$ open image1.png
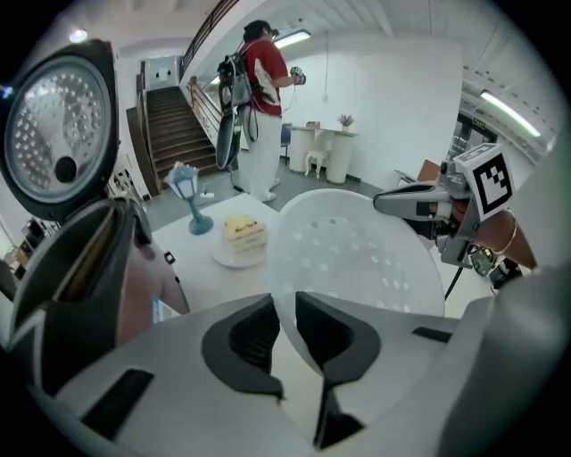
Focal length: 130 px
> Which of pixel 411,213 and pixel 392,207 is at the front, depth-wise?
pixel 411,213
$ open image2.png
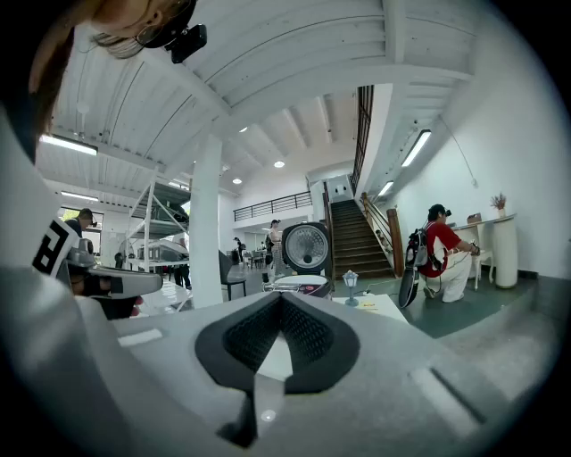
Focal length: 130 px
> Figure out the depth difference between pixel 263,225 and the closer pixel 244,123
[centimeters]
574.6
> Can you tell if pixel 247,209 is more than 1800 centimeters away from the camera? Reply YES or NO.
NO
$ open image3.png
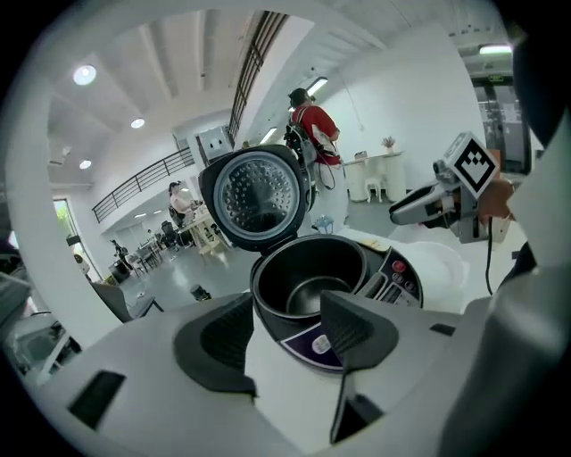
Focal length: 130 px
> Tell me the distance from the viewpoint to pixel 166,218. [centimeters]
421.4
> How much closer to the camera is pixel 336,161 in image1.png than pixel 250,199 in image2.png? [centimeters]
583.6
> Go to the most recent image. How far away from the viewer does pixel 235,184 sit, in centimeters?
30.8
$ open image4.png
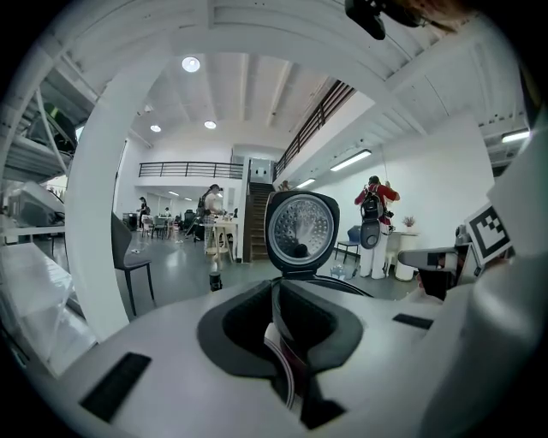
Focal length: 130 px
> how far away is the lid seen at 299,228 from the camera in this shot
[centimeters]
41.6
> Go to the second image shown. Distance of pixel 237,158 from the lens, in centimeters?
595.4
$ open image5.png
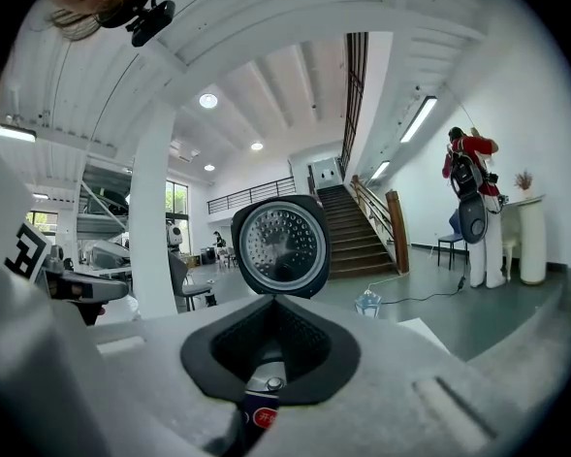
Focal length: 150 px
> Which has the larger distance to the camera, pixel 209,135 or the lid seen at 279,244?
pixel 209,135
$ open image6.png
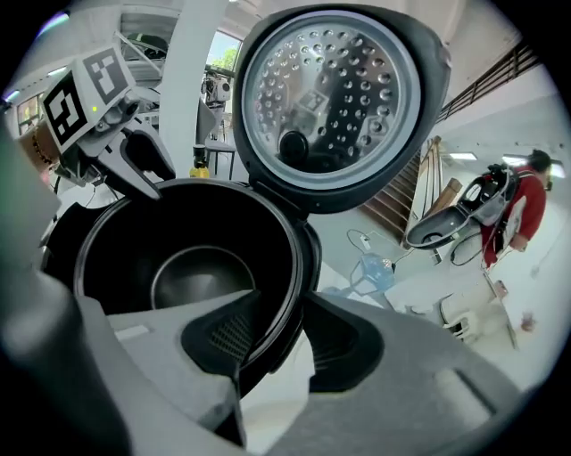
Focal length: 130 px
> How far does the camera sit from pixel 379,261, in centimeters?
20.3
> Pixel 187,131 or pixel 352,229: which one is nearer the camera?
pixel 187,131
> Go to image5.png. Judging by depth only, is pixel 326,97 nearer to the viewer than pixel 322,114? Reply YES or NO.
YES
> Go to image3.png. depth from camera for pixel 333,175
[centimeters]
121.5
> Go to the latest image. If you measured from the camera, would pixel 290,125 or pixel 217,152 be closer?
pixel 290,125
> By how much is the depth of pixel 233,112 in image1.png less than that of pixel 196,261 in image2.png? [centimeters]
50.6
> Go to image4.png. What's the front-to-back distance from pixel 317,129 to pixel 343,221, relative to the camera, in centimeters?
64.8
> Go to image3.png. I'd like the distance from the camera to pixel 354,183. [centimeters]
221.1
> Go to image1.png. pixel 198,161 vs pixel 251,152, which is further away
pixel 198,161
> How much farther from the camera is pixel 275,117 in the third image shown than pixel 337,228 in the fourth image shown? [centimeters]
269.4
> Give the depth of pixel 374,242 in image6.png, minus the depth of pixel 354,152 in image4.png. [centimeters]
-99.0
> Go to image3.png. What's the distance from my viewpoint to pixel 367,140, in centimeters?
198.7
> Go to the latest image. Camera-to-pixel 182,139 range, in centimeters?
78.7
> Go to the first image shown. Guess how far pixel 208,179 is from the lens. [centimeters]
191.6
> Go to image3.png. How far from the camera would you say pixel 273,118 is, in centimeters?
312.9
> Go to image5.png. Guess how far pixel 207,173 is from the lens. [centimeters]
653.4
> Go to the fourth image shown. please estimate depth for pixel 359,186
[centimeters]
279.5
